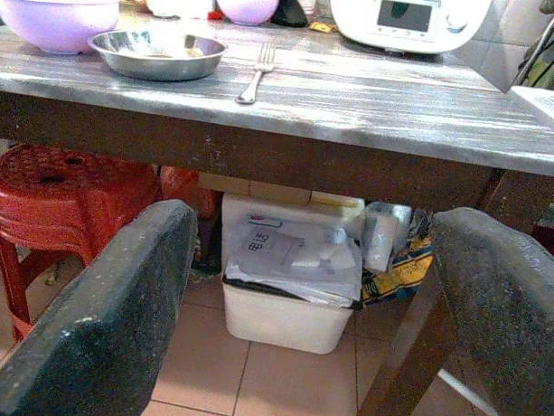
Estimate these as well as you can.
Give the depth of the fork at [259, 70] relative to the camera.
It's 48.2 centimeters away.
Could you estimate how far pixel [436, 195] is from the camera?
Maybe 41.0 centimeters.
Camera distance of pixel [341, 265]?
Its depth is about 85.4 centimeters.
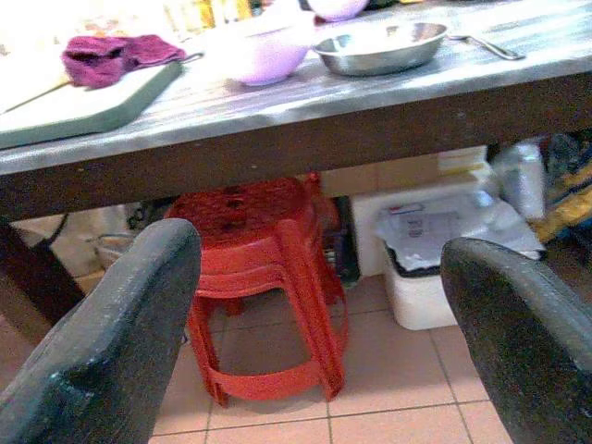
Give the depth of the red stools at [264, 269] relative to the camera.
It's 66.0 centimeters away.
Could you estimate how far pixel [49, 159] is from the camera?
Maybe 41.2 centimeters.
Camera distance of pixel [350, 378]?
Its depth is about 91.1 centimeters.
